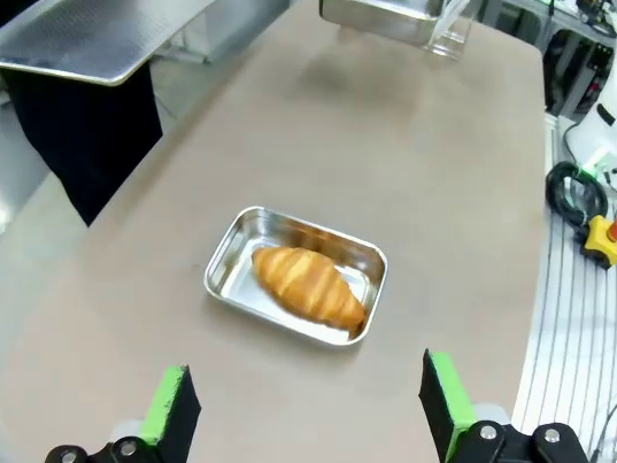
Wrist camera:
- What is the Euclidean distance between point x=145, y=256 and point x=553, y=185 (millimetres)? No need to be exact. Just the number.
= 800
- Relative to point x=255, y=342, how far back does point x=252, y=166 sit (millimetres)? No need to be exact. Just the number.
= 141
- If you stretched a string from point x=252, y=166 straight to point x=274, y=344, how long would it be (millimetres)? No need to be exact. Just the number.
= 266
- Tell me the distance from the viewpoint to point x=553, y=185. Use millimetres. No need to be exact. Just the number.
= 790
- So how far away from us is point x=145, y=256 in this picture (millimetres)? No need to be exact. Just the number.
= 505
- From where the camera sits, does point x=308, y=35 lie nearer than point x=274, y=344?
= no
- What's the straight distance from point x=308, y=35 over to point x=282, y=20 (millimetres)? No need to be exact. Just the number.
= 85
